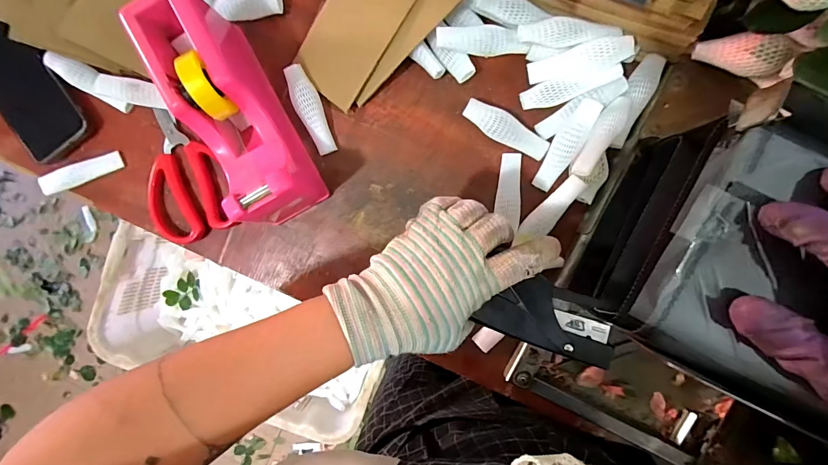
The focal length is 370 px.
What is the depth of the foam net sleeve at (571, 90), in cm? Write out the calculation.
Endpoints: (519, 100), (623, 75)
Actual size ≈ 10.1 cm
Size in the image = √((623 − 519)² + (100 − 75)²) = 107 px
Distance = focal length × actual size ÷ size in the image = 370 × 10.1 ÷ 107 = 34.9 cm
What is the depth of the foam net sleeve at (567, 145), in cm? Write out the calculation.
Endpoints: (593, 99), (540, 189)
Actual size ≈ 9.9 cm
Size in the image = √((593 − 540)² + (189 − 99)²) = 104 px
Distance = focal length × actual size ÷ size in the image = 370 × 9.9 ÷ 104 = 35.2 cm
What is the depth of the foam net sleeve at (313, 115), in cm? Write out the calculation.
Endpoints: (292, 64), (326, 154)
Actual size ≈ 9.7 cm
Size in the image = √((326 − 292)² + (154 − 64)²) = 96 px
Distance = focal length × actual size ÷ size in the image = 370 × 9.7 ÷ 96 = 37.4 cm
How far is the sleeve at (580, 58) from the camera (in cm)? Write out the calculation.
Endpoints: (527, 70), (635, 44)
Actual size ≈ 10.2 cm
Size in the image = √((635 − 527)² + (70 − 44)²) = 111 px
Distance = focal length × actual size ÷ size in the image = 370 × 10.2 ÷ 111 = 34.0 cm
